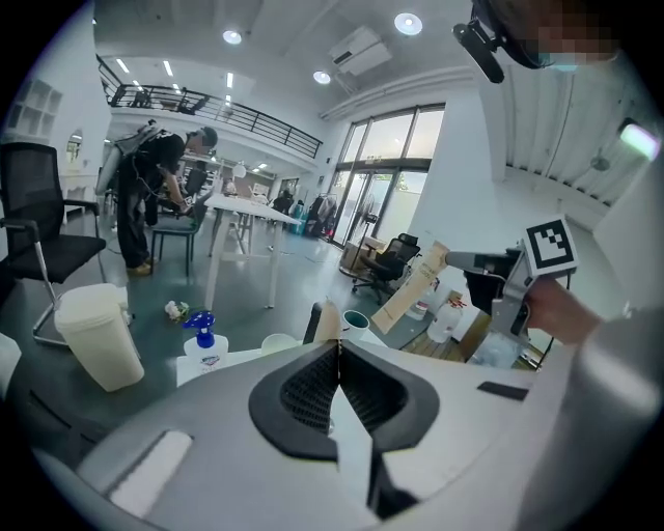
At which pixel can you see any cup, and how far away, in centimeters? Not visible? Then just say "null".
[357, 322], 45 cm
